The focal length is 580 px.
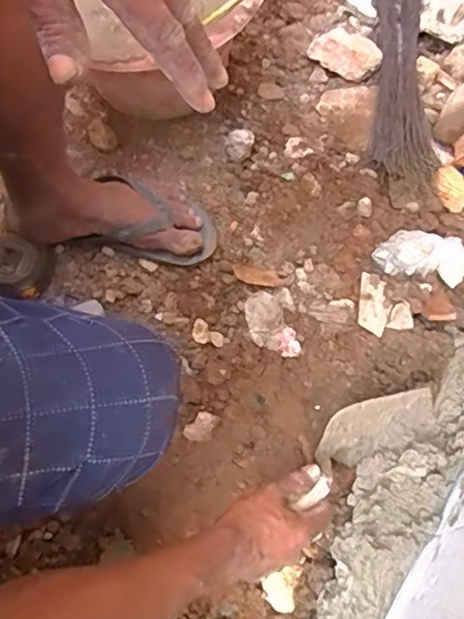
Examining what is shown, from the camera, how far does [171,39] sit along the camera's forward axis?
11.39 inches

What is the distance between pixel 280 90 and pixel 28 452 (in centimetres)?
65.9

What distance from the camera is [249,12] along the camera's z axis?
65.3 cm

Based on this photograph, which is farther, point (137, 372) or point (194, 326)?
point (194, 326)

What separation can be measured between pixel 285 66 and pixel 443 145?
0.27 m

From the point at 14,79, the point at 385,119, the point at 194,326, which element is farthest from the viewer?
the point at 385,119

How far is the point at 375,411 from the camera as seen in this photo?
0.63 m

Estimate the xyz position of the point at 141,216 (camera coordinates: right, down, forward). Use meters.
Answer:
(-0.110, -0.114, 0.711)

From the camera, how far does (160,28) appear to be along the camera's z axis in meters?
0.28

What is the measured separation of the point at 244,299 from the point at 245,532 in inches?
11.77

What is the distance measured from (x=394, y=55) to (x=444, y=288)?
0.37 m

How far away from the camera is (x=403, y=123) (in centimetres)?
78.5

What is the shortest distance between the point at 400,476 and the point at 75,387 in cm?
40.8

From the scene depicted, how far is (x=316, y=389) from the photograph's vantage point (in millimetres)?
716

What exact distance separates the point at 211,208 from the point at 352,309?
9.12 inches

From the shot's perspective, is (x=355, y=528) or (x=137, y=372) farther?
(x=355, y=528)

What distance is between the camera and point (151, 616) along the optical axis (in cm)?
42.0

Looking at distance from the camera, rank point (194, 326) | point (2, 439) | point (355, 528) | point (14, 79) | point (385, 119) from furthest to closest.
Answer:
point (385, 119), point (194, 326), point (355, 528), point (14, 79), point (2, 439)

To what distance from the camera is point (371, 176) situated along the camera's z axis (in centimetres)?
81.2

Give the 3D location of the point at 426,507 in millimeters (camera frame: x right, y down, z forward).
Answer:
(207, 210, 616)

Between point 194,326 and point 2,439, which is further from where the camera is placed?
point 194,326

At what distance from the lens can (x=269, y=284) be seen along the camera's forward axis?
0.74 m

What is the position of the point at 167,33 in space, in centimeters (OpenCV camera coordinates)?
(-3.2, -13.7, 28.6)
